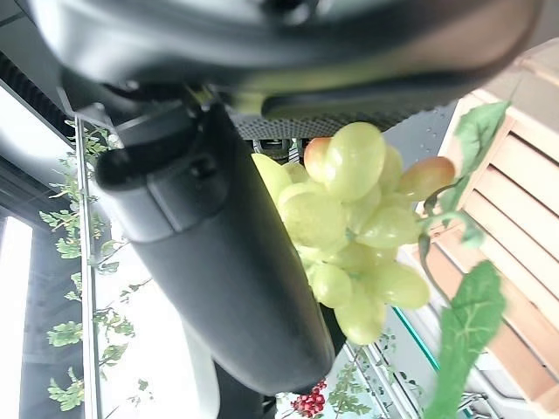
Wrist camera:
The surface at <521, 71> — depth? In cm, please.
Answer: 26.8 cm
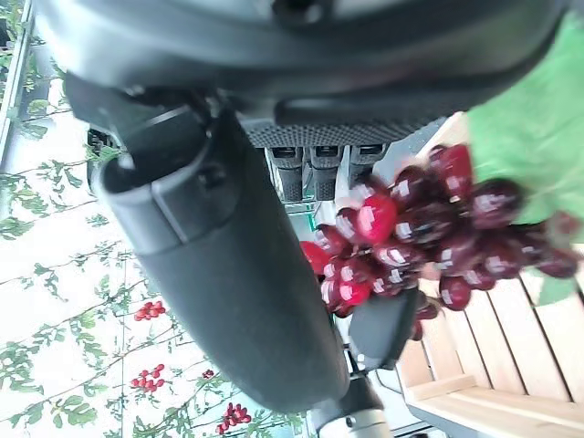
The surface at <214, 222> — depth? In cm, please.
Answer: 4.9 cm
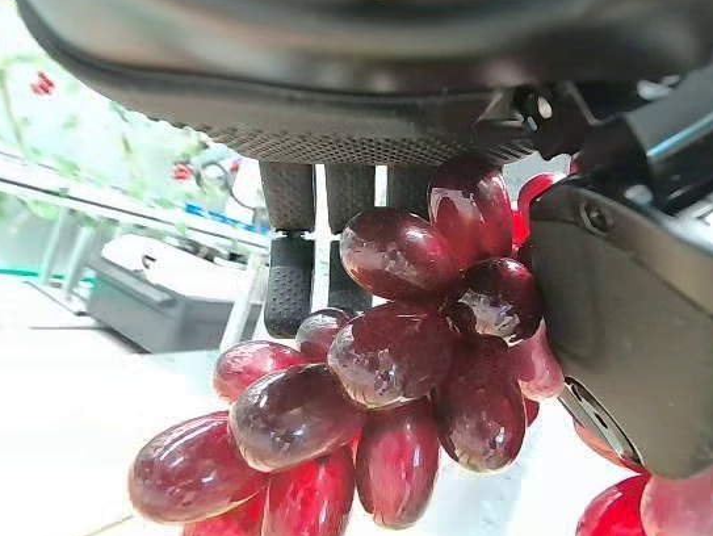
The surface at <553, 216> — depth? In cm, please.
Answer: 6.9 cm
